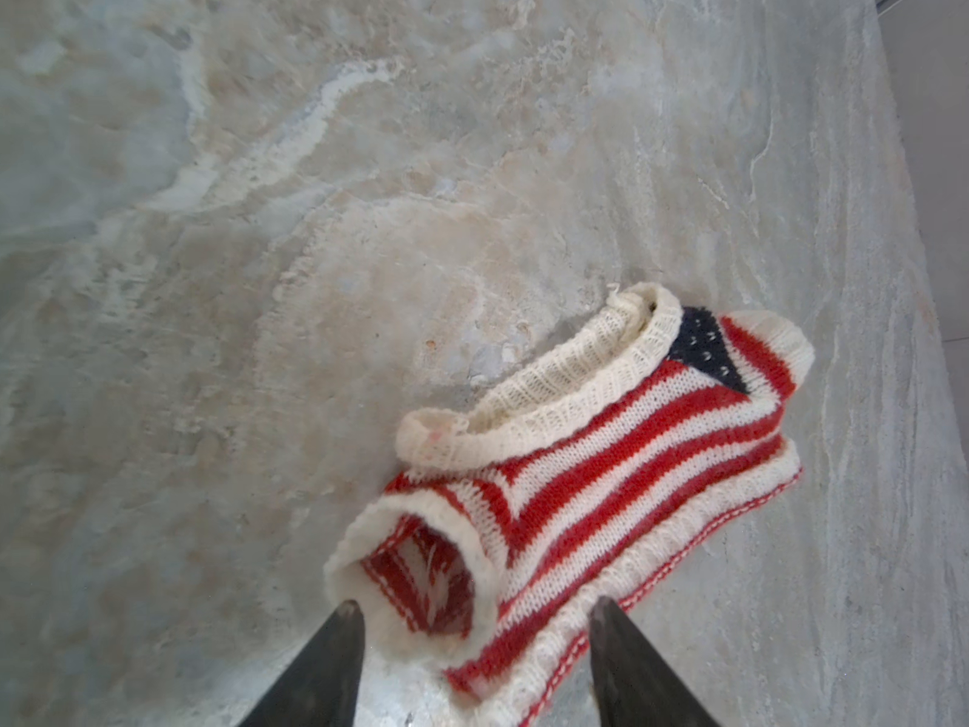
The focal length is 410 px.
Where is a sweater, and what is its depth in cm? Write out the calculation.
Pixel: (606, 452)
Edge pixels: (495, 387), (667, 575)
Apparent span = √((667 − 495)² + (575 − 387)²) = 255 px
Real span ≈ 9.1 cm
Distance = focal length × real span / apparent span = 410 × 9.1 / 255 = 14.6 cm
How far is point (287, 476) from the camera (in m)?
0.115
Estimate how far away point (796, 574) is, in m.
0.218
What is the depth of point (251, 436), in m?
0.112
